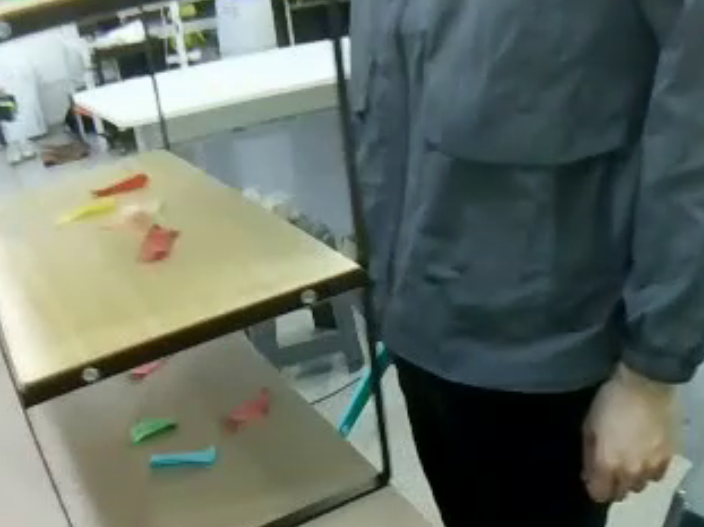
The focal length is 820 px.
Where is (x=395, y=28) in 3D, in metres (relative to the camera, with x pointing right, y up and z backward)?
(0.035, 0.203, -0.682)

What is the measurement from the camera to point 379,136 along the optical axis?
734 mm

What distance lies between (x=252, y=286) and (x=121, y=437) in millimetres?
244

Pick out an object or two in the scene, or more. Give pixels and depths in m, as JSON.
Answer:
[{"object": "shelf", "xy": [116, 292], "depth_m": 0.485}]

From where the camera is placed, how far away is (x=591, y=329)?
652 millimetres

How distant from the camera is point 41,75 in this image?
18.996 ft

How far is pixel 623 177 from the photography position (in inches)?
24.10

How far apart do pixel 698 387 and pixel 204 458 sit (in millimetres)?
1734

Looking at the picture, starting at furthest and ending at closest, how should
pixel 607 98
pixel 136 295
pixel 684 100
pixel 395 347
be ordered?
1. pixel 395 347
2. pixel 607 98
3. pixel 684 100
4. pixel 136 295

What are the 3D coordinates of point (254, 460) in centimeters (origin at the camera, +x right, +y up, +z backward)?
(-7.2, -14.3, -58.3)

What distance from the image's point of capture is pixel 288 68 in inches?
85.64

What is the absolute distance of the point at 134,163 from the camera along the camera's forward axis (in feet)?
2.506

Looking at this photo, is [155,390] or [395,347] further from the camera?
[395,347]

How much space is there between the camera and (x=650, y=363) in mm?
614

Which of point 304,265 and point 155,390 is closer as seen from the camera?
point 304,265

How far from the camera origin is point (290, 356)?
7.750 ft

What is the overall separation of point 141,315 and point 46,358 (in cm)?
6.0

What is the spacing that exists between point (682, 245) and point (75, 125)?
5945 millimetres
